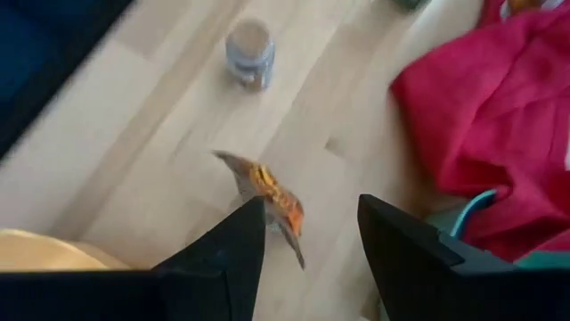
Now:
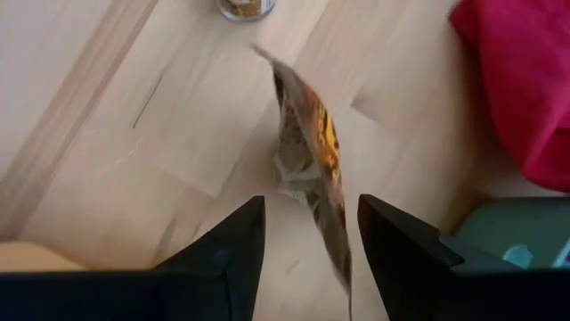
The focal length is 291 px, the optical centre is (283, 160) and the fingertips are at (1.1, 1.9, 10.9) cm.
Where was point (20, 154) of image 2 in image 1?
[86, 183]
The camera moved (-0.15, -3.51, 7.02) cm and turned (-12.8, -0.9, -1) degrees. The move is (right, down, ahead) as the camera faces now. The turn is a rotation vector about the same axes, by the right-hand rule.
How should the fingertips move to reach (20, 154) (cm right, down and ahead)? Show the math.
Same point in image 1: (86, 183)
Lens distortion: small
With the camera's turn undone = (86, 183) rotated by (12.8, 0.9, 1) degrees = (91, 114)
Parallax in x = 91 - 20 = 71 px
Pixels from centre = 91 - 283 = -192 px
Depth = (focal length * move right - pixels from centre * move ahead) / parallax = (291 * (-0.15) - (-192) * 7.02) / 71 = (-43.65 - (-1347.84)) / 71 = 1304.19 / 71 = 18.4 cm
Right of the camera: about -16.8 cm
Down from the camera: about -0.4 cm
Offset = (right, down, depth) - fingertips = (-16.8, -0.4, 18.4) - (1.1, 1.9, 10.9) = (-17.9, -2.3, 7.5) cm
Between the fingers? no
